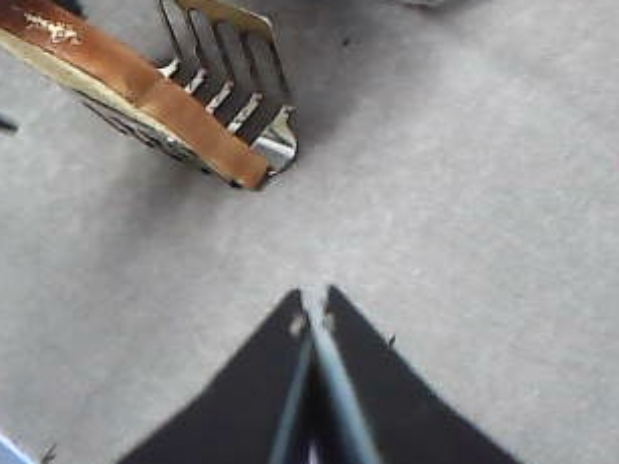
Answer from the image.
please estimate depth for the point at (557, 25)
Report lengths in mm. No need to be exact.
443 mm
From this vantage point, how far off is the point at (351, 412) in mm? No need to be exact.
96 mm
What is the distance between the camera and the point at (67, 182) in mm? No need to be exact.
479 mm
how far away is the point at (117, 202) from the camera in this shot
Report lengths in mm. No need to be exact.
466 mm
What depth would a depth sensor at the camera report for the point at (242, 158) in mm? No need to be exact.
416 mm
